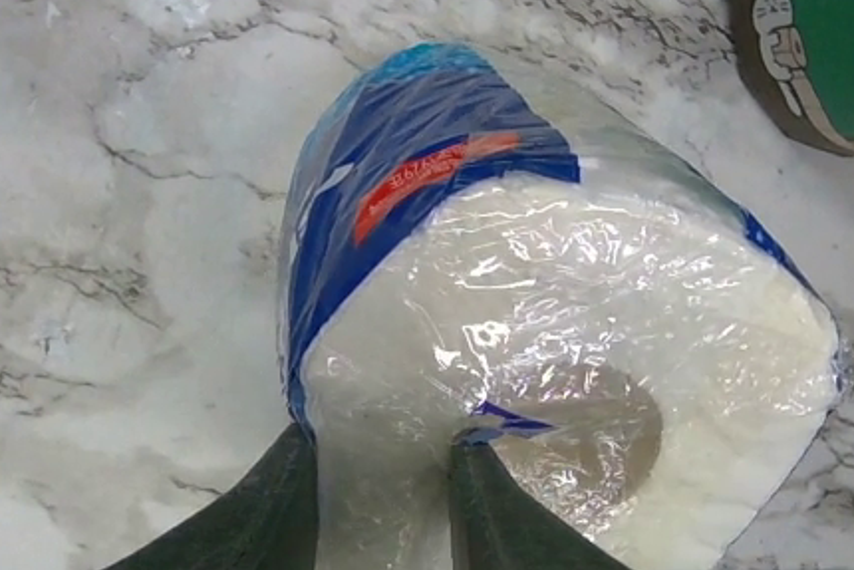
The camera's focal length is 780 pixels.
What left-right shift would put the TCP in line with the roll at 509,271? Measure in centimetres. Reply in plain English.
For the roll at 509,271: 2.1 centimetres to the right.

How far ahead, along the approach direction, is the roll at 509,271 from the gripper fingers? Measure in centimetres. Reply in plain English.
0.9 centimetres in the pointing direction.

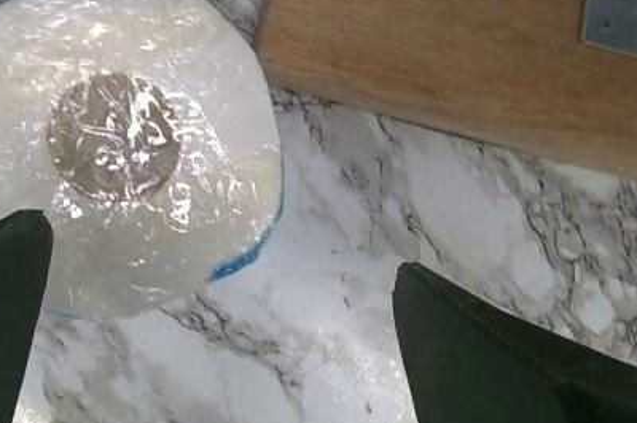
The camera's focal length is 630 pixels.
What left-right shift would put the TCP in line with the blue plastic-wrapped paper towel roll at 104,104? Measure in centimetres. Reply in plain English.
For the blue plastic-wrapped paper towel roll at 104,104: 3.2 centimetres to the left.

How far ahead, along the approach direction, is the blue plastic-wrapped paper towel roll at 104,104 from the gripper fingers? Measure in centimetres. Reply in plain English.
6.0 centimetres in the pointing direction.

